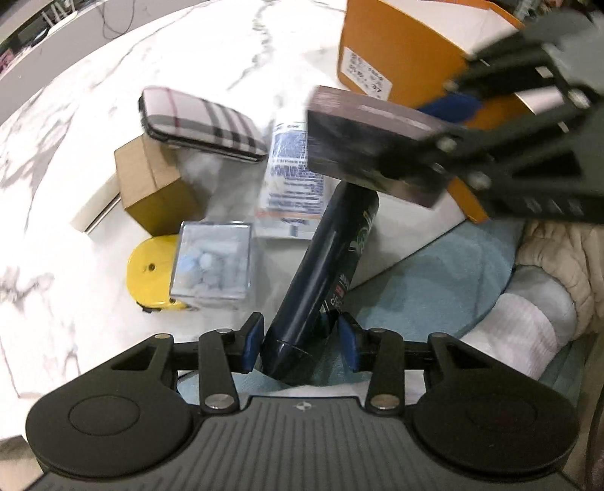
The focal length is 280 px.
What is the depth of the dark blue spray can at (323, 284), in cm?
15.3
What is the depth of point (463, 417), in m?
0.048
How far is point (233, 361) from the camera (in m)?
0.103
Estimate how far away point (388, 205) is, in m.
0.220
